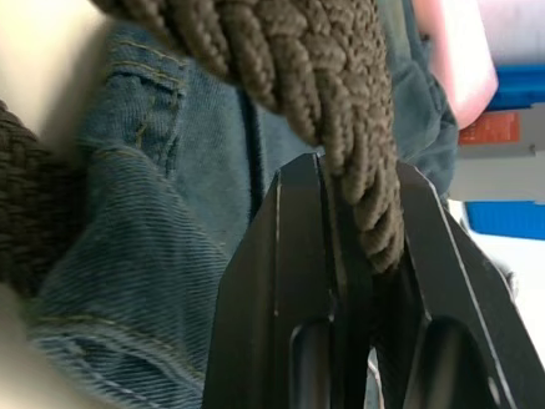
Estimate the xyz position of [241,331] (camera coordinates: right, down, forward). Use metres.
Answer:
(-0.004, 0.015, 0.059)

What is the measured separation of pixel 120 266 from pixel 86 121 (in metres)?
0.04

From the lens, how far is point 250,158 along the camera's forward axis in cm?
19.0

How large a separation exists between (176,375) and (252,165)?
0.313 ft

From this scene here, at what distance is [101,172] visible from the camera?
4.60 inches

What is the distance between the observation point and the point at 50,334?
0.335 ft

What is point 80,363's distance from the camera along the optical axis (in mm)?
109

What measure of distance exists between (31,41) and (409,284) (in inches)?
4.11

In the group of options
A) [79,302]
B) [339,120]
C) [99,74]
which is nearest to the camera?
[339,120]

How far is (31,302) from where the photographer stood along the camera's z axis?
11.2cm

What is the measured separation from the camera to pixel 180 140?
0.15 m

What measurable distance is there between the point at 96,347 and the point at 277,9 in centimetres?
8.2

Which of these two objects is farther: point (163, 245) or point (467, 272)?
point (163, 245)

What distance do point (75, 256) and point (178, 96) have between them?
0.198 ft

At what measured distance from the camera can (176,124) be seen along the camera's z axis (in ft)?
0.48

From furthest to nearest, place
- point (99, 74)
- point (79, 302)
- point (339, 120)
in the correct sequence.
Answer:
1. point (99, 74)
2. point (79, 302)
3. point (339, 120)

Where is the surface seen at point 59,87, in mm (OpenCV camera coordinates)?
(-54, -29, 125)

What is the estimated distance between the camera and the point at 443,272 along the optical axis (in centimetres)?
6.1

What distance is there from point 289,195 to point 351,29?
0.03 meters

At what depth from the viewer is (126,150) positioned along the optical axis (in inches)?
4.81

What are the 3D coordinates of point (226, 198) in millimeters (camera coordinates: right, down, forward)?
(-17, -2, 181)

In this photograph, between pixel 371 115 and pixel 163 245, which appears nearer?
pixel 371 115
